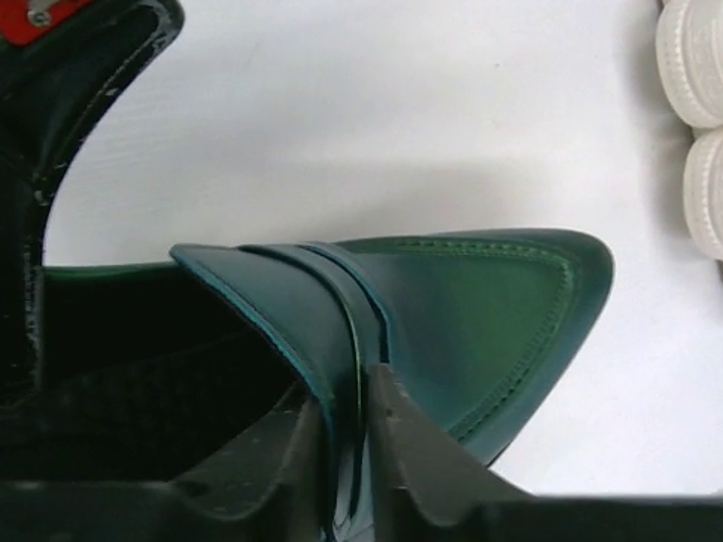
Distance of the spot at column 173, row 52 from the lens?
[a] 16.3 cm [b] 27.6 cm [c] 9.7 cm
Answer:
b
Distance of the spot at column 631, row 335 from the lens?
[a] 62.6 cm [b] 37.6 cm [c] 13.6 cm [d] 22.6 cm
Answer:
b
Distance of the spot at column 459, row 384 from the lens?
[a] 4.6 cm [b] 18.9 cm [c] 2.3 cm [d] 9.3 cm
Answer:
b
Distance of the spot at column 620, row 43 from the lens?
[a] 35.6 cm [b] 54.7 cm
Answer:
a
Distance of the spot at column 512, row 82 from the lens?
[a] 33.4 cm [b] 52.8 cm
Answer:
a
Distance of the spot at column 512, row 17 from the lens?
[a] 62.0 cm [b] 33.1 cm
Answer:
b
